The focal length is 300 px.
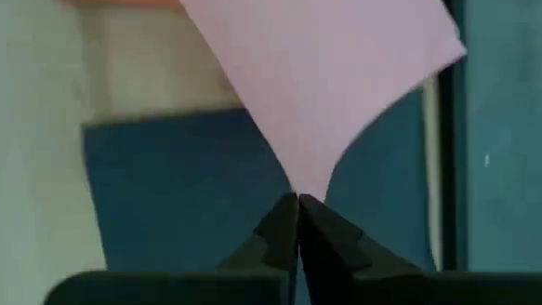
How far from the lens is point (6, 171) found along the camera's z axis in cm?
19.4

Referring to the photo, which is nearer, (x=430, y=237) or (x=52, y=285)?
(x=52, y=285)

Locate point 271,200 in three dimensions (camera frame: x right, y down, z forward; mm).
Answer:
(1, 41, 259)

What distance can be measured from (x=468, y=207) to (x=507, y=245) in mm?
104

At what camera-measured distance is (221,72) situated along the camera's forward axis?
0.234 metres

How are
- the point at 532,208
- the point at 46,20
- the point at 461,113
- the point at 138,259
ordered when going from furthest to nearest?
1. the point at 532,208
2. the point at 461,113
3. the point at 138,259
4. the point at 46,20

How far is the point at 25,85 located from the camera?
0.631 feet

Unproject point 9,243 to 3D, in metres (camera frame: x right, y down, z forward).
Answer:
(-0.172, 0.060, 0.198)

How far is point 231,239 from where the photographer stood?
0.250 meters

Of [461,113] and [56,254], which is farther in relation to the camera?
[461,113]

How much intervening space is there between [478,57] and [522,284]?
36.7 centimetres

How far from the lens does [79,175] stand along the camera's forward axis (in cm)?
20.8

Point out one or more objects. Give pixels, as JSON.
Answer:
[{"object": "pink sheet", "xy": [297, 179]}]

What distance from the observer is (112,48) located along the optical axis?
207mm

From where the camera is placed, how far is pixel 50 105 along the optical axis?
7.80 inches

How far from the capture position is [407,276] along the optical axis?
0.130 ft

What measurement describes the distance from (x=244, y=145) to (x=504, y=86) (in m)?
0.314

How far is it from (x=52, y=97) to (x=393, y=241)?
1.056 feet
